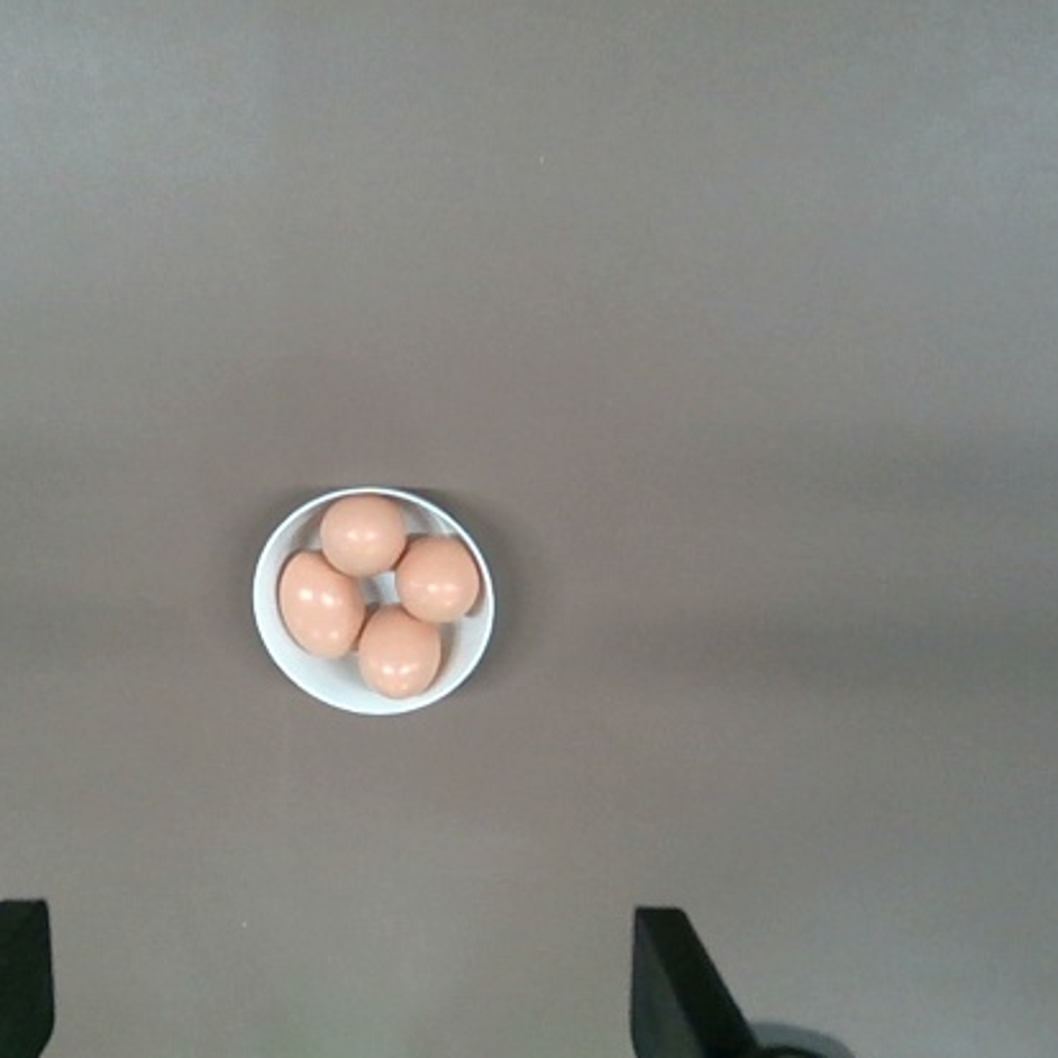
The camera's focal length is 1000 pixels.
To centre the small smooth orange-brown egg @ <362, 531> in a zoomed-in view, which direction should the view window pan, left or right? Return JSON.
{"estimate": "left"}
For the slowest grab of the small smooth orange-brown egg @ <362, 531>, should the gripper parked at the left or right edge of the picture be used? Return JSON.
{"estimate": "right"}
